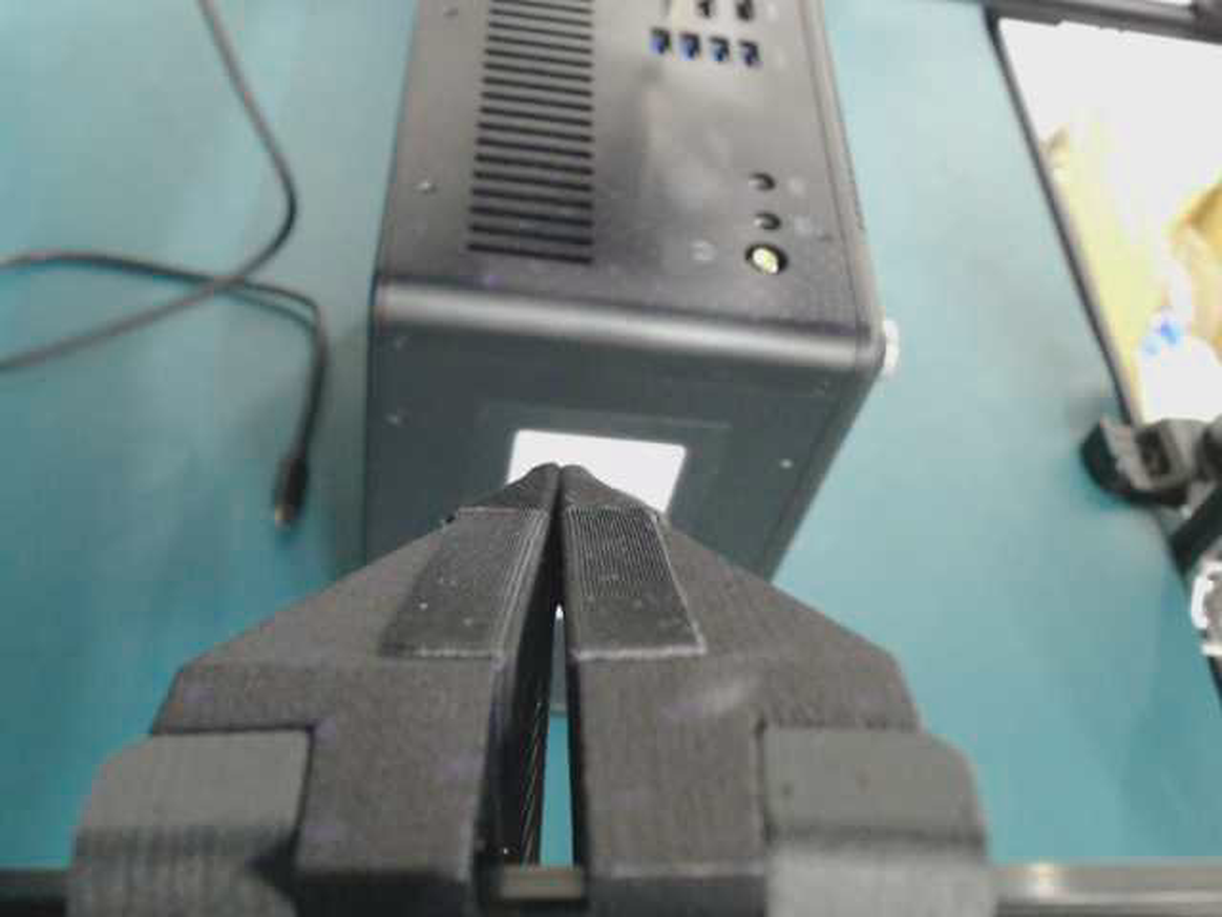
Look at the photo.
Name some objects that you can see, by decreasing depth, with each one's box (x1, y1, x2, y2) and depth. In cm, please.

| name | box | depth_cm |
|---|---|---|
| black clamp | [1083, 418, 1222, 571] | 53.3 |
| black cable | [0, 0, 328, 525] | 45.5 |
| black computer case | [367, 0, 884, 575] | 29.2 |

